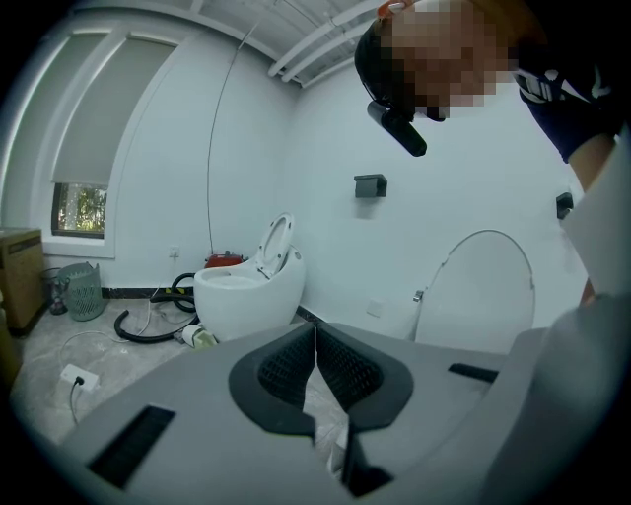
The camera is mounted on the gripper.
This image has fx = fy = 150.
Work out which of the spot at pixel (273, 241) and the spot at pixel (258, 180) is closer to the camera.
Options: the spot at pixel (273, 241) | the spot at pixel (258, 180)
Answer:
the spot at pixel (273, 241)
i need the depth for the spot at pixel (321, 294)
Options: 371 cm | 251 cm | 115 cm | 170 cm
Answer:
115 cm
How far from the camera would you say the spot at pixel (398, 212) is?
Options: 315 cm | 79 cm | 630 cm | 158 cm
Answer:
79 cm
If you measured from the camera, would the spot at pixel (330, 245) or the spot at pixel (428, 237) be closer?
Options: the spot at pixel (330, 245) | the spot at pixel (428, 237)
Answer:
the spot at pixel (428, 237)
